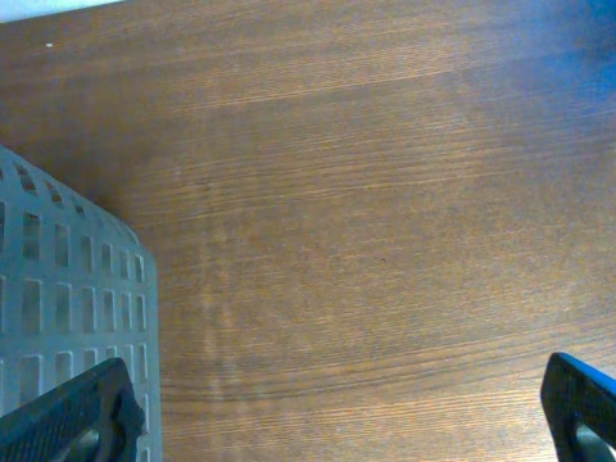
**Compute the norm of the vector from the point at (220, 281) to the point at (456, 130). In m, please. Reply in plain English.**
The direct distance between the point at (220, 281) and the point at (456, 130) works out to 0.252 meters.

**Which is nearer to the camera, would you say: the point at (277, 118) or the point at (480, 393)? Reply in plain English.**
Comparing the point at (277, 118) and the point at (480, 393), the smaller distance from the camera belongs to the point at (480, 393).

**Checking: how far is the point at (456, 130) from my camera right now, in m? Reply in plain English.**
Measured from the camera, the point at (456, 130) is 0.368 meters away.

